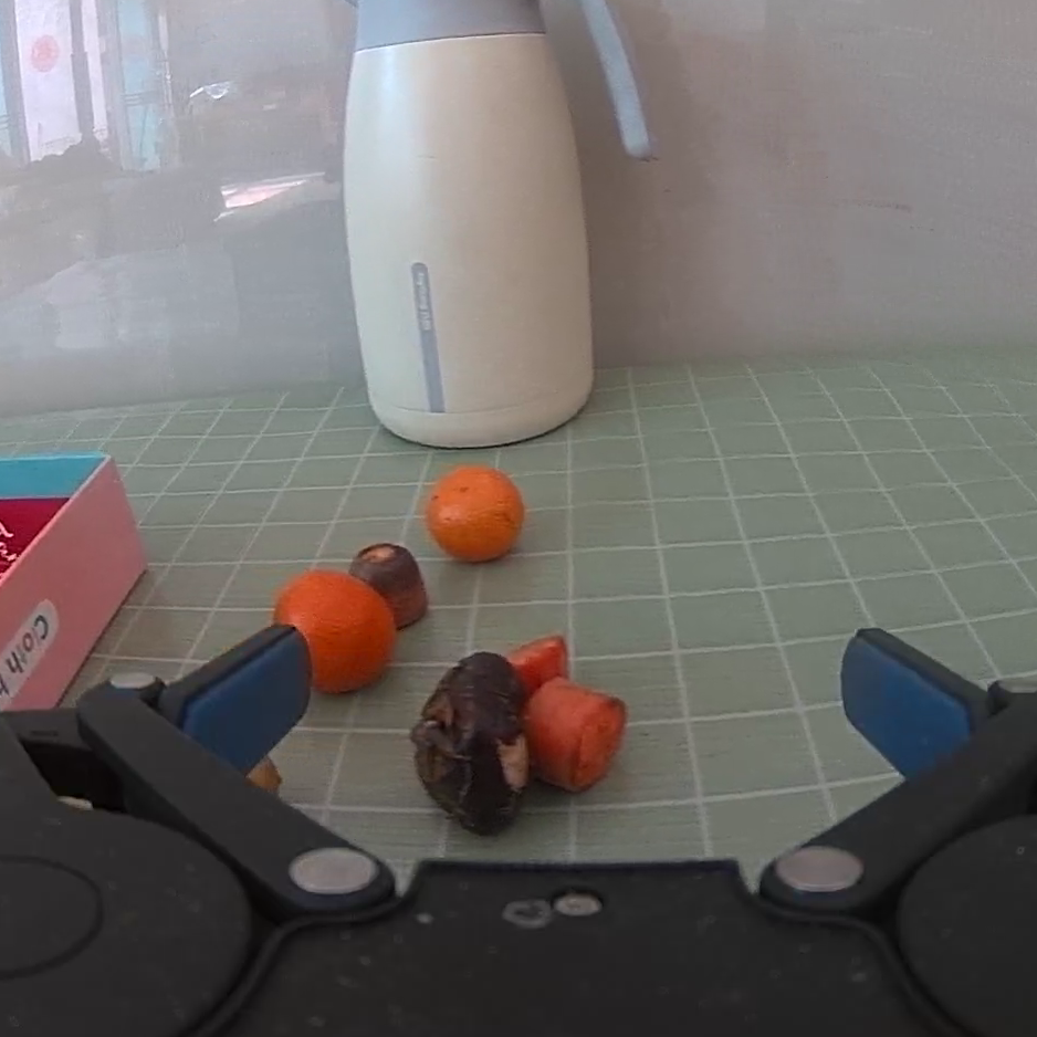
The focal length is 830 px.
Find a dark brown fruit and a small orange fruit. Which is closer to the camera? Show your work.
Dark brown fruit: pixel (472, 760), depth ≈ 19.9 cm
Small orange fruit: pixel (343, 615), depth ≈ 25.5 cm
Depths: 19.9 < 25.5
Answer: dark brown fruit
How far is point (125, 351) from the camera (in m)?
0.548
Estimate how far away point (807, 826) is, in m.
0.208
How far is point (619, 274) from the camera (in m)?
0.522
